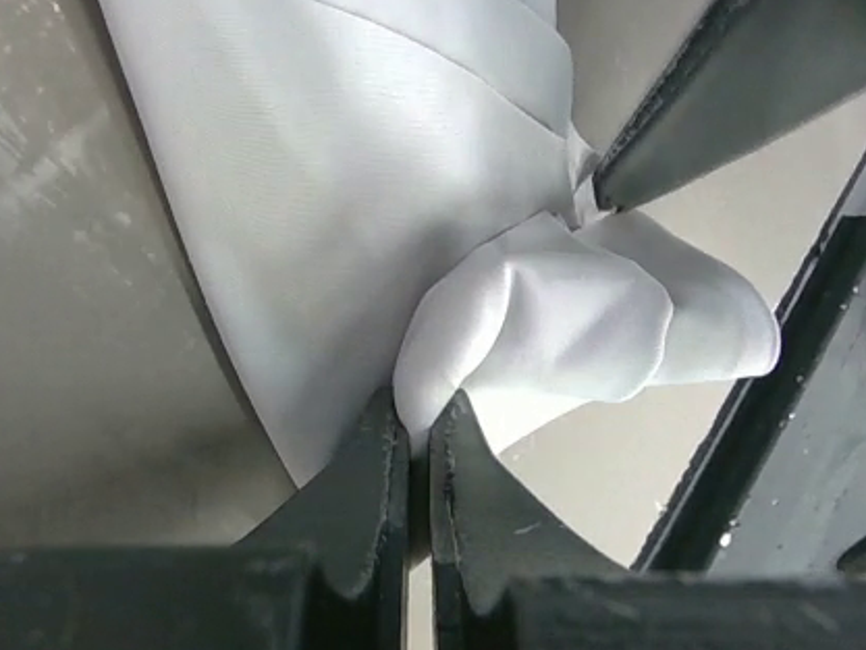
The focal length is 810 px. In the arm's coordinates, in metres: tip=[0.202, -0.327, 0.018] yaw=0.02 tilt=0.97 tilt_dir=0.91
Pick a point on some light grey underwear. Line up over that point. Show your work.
Light grey underwear: at (343, 179)
Going straight down, the gripper lands at: (390, 399)
Offset right in the picture ~ -0.015 m
Offset up in the picture ~ 0.042 m
Picture right, in the arm's axes = (cos(yaw), sin(yaw)) = (cos(0.02), sin(0.02)) = (1.000, 0.020)
Picture up, in the arm's axes = (-sin(yaw), cos(yaw)) = (-0.020, 1.000)
Move = offset right * picture right + offset up * picture up = -0.015 * (1.000, 0.020) + 0.042 * (-0.020, 1.000) = (-0.016, 0.042) m
Target = tip + move = (0.202, -0.327) + (-0.016, 0.042) = (0.186, -0.285) m
Distance to move = sqrt((-0.016)**2 + 0.042**2) = 0.045 m
Already lined up (within 0.02 m)? 0.045 >= 0.02, so no
